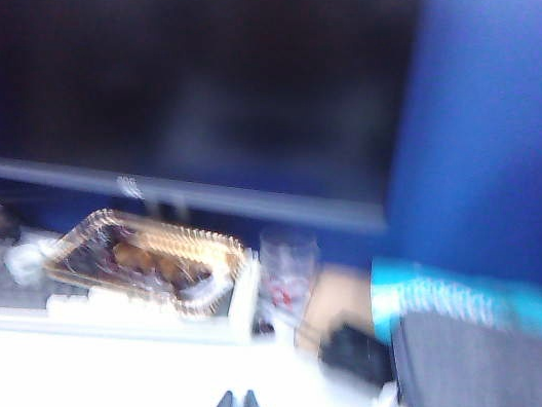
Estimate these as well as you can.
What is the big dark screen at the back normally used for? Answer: It is normally used for showing video or other images.
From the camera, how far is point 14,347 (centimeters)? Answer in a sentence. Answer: I'd say 54.1 cm.
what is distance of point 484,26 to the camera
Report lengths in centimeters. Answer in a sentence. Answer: I'd estimate 51.9 cm.
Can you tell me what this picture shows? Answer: A blurry view of a bright white surface with a gold-rimmed tray, a clear glass and other items in front of a large dark screen and a blue wall.
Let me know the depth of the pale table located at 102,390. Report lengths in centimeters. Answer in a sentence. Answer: I'd estimate 48.9 cm.
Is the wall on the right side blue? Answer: Yes, it's blue.
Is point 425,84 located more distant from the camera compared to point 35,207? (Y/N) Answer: N
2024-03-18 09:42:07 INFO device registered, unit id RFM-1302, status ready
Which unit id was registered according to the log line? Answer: RFM-1302
